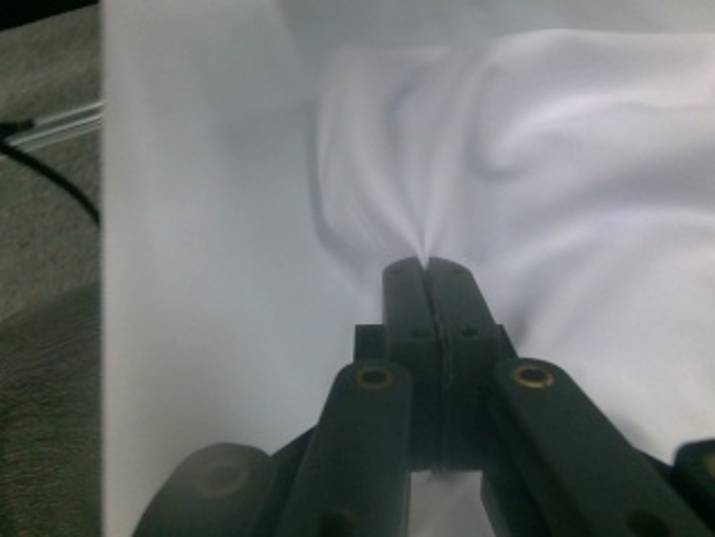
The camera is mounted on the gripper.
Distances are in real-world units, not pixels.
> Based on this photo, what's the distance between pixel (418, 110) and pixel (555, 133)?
~4.3 cm
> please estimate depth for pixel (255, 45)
~18.6 cm
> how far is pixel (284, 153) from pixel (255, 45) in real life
~5.5 cm
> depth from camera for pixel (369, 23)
~18.5 cm
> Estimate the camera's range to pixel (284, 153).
~16.1 cm
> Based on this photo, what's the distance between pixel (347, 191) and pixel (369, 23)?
~8.6 cm
